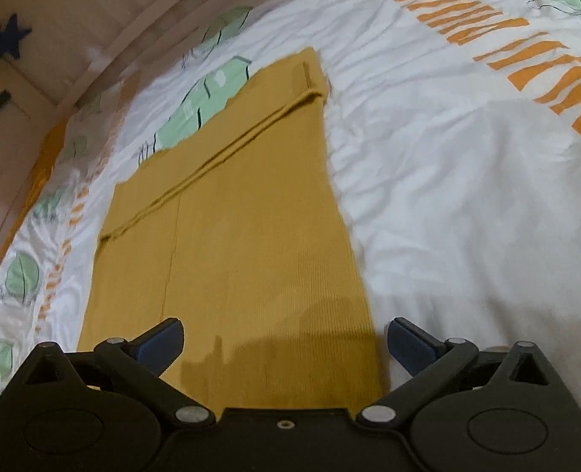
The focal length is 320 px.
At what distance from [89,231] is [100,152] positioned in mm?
433

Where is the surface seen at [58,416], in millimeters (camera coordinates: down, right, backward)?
(36, -48, -44)

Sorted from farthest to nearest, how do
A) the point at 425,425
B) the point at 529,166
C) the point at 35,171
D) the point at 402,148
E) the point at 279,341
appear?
the point at 35,171, the point at 402,148, the point at 279,341, the point at 529,166, the point at 425,425

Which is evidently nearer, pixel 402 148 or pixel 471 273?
pixel 471 273

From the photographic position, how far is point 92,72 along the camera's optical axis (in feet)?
3.373

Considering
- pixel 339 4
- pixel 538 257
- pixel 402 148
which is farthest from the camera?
pixel 339 4

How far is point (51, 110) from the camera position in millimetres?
1085

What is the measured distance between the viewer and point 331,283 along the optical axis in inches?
6.90

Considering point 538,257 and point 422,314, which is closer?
point 538,257

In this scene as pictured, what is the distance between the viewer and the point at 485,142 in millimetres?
167

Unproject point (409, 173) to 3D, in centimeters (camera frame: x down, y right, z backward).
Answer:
(-4.1, 7.8, -19.5)

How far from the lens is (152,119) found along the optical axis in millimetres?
597

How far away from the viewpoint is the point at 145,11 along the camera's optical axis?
89.1cm

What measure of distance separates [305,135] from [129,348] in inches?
9.28

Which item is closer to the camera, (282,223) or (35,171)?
(282,223)

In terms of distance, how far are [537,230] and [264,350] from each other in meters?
0.158

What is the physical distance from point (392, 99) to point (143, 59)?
120.2 cm

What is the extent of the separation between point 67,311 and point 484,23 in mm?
698

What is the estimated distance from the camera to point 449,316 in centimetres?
12.3

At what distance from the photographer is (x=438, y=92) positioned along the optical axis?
0.722 feet

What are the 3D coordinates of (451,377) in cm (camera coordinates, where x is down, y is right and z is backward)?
(3.5, 4.1, -6.6)

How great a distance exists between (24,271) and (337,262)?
2.697 feet

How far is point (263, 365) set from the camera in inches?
6.69
